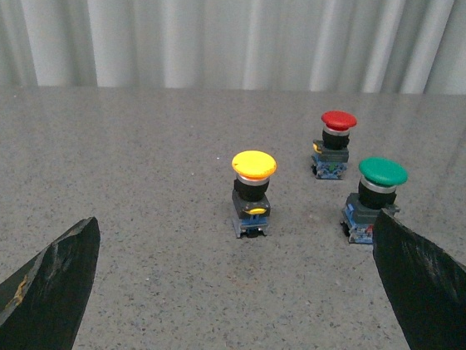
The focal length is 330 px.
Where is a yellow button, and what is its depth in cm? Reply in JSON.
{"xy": [252, 165], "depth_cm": 28.7}
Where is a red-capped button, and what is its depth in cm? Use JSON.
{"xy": [337, 120], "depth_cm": 37.0}
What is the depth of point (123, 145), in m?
0.471
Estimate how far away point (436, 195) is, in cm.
37.4
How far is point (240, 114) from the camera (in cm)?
58.1
